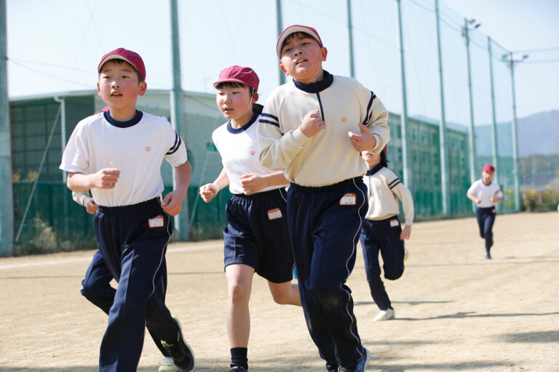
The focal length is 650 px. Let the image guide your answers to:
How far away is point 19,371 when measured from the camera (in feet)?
14.6

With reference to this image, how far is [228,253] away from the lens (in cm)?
447

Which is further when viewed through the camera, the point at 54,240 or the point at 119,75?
the point at 54,240

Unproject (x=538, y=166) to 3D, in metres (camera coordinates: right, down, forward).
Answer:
(25.86, -1.93, 64.69)

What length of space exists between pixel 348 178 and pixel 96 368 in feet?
7.31

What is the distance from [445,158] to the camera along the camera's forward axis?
44062mm

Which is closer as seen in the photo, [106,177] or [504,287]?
[106,177]

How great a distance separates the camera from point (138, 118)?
13.0 ft

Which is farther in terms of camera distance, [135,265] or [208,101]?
[208,101]

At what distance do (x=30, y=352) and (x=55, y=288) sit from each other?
502 centimetres

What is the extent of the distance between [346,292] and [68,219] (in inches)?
657

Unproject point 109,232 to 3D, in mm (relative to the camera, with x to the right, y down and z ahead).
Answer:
(-1004, 277, 3824)

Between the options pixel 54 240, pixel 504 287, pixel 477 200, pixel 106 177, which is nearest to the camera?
pixel 106 177

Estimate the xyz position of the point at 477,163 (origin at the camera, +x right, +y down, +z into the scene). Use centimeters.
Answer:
(1554, -180, 5072)

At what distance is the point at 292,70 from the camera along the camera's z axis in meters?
3.80

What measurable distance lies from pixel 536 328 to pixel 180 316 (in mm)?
3537

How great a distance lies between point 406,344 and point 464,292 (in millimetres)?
3422

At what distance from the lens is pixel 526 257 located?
12.8 m

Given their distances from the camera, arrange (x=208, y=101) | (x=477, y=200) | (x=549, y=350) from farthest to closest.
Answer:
(x=208, y=101)
(x=477, y=200)
(x=549, y=350)

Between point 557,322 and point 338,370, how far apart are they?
9.74 ft

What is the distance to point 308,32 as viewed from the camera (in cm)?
377

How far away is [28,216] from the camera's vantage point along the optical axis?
1791 centimetres

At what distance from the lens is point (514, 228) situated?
2566cm
